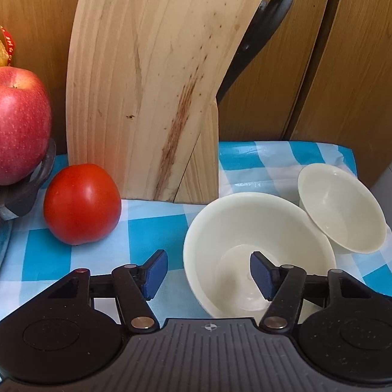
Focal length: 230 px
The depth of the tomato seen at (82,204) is 15.7 cm.
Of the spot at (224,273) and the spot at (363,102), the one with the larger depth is the spot at (363,102).
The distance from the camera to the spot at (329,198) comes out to 22.8 cm.
